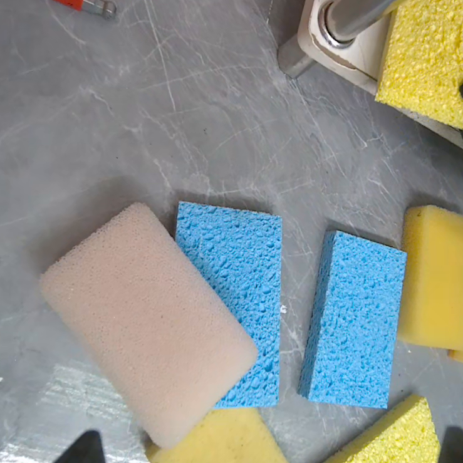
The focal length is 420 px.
Toward which side of the frame must the whitish-pink sponge at (128, 292) be moved to get to the blue sponge at (361, 271)? Say left or right. Format: JSON
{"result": "right"}

Look at the blue sponge at (361, 271). Is the whitish-pink sponge at (128, 292) closer to the camera than that, or farther? Format: JSON
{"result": "closer"}

